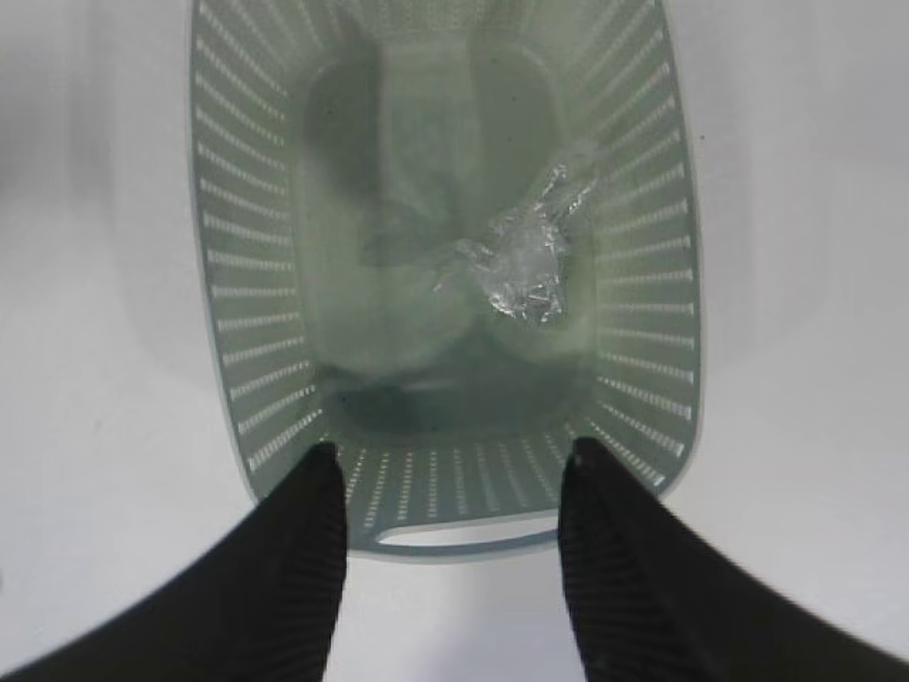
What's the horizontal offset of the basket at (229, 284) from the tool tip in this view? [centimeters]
left 7.2 centimeters
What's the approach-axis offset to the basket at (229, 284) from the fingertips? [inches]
4.8 inches
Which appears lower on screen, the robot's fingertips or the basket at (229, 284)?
the robot's fingertips
